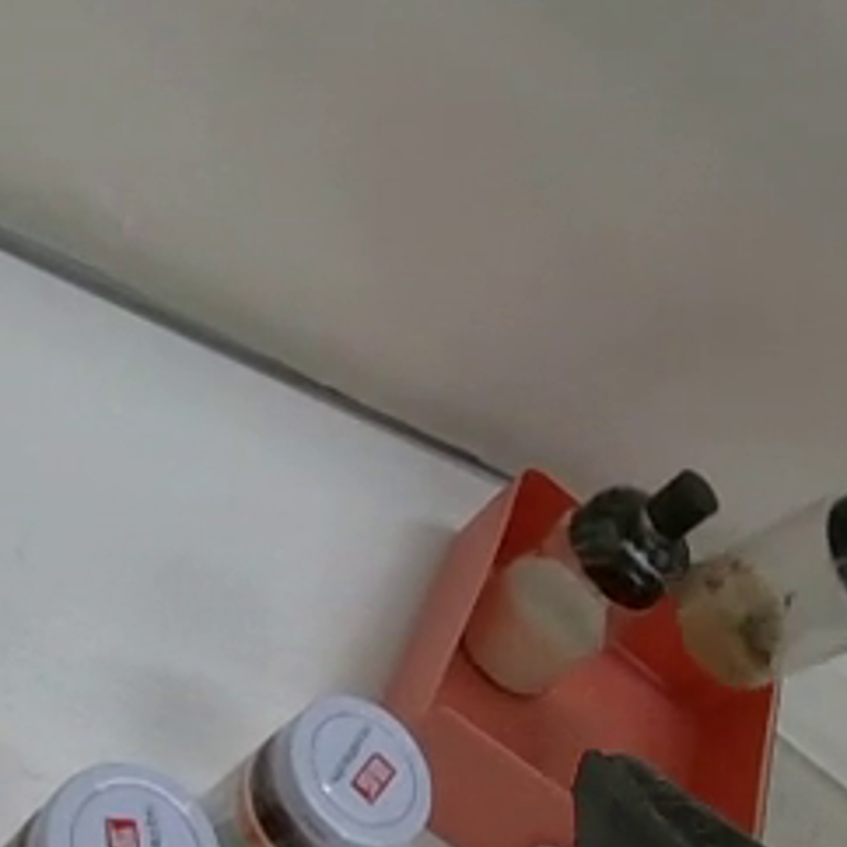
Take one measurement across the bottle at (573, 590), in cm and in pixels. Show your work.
True span ≈ 14.3 cm
Endpoints: (481, 667), (705, 482)
Apparent span = √((705 - 481)² + (667 - 482)²) = 291 px
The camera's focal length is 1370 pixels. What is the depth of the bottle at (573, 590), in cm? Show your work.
Depth = focal length · true span / apparent span = 1370 · 14.3 / 291 = 67.3 cm
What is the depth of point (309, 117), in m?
0.63
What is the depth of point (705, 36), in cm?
59.5
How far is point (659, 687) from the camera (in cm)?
76.8
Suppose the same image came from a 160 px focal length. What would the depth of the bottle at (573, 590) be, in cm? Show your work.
Depth = focal length · true span / apparent span = 160 · 14.3 / 291 = 7.9 cm
